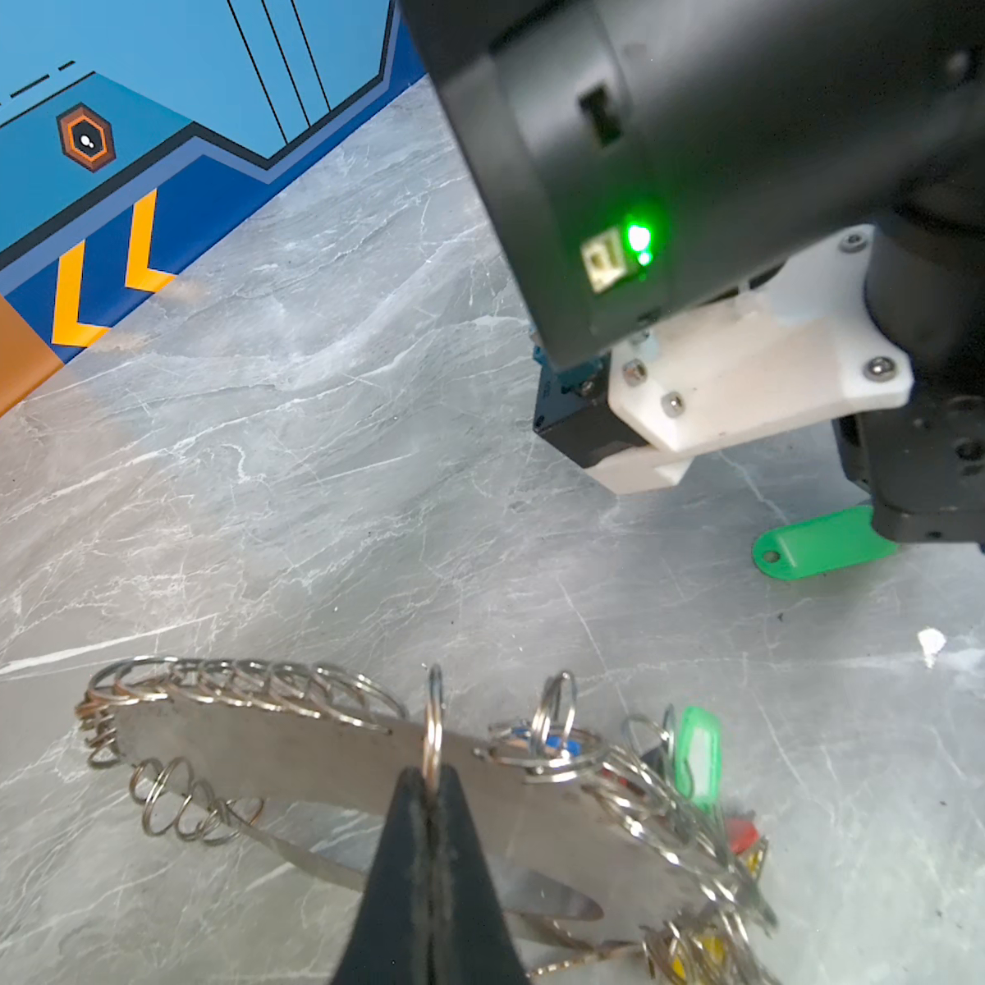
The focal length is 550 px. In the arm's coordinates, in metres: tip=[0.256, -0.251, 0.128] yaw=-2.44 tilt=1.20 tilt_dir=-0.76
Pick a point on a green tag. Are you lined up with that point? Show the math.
Green tag: pixel (835, 542)
Going straight down, the gripper lands at: (515, 896)
Gap right in the image ≈ 0.133 m
Gap up in the image ≈ 0.095 m
Image right, in the arm's axes = (cos(yaw), sin(yaw)) = (cos(-2.44), sin(-2.44)) = (-0.764, -0.645)
Image up, in the arm's axes = (-sin(yaw), cos(yaw)) = (0.645, -0.764)
Move = gap right * image right + gap up * image up = 0.133 * (-0.764, -0.645) + 0.095 * (0.645, -0.764) = (-0.040, -0.158) m
Target = tip + move = (0.256, -0.251) + (-0.040, -0.158) = (0.216, -0.409) m
Distance to move = sqrt((-0.040)^2 + (-0.158)^2) = 0.163 m
Lined up (within 0.02 m)? 0.163 >= 0.02, so no
